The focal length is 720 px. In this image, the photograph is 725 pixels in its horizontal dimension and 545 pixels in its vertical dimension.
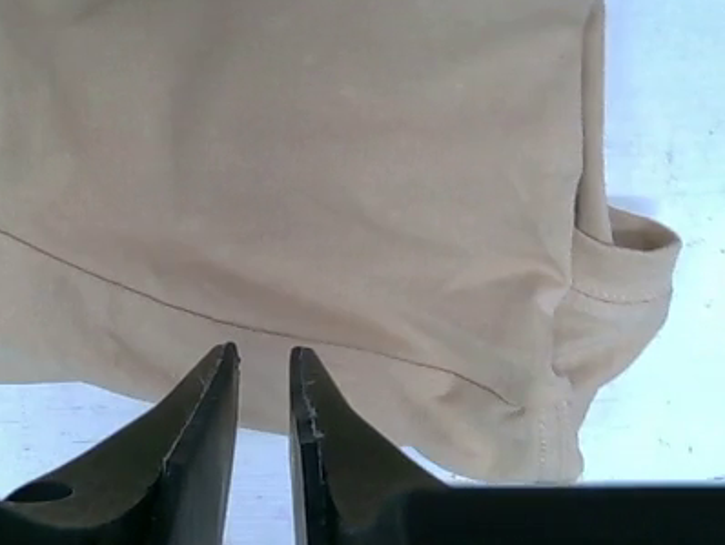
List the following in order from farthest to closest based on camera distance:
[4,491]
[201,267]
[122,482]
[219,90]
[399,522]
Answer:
[4,491]
[201,267]
[219,90]
[122,482]
[399,522]

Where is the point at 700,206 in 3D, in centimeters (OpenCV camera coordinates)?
(10.0, -1.9, 22.2)

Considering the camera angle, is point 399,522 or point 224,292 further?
point 224,292

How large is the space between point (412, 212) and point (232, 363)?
3.43 inches

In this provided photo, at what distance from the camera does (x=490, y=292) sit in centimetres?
22.7

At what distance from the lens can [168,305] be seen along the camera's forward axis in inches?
8.65

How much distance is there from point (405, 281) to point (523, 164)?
49 mm

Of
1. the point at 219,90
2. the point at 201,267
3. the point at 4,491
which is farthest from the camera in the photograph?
the point at 4,491

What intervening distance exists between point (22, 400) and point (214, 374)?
13.7 centimetres

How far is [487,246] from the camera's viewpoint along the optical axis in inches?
8.71

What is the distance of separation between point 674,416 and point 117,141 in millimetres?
203

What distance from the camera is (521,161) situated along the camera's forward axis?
21.1cm

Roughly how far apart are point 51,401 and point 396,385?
0.378 ft

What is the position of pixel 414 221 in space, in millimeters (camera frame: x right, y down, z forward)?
(15, -15, 216)

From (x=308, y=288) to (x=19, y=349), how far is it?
96 millimetres

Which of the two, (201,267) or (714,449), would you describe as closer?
(201,267)

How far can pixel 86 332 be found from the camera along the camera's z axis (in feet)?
0.724

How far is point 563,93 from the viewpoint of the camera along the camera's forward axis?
0.672 feet

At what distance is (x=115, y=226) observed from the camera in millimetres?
208

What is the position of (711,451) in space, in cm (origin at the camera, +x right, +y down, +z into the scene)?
(12.1, 6.3, 25.9)

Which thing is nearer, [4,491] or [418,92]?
[418,92]

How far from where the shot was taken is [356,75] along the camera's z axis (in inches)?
7.78

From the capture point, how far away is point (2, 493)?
0.794ft
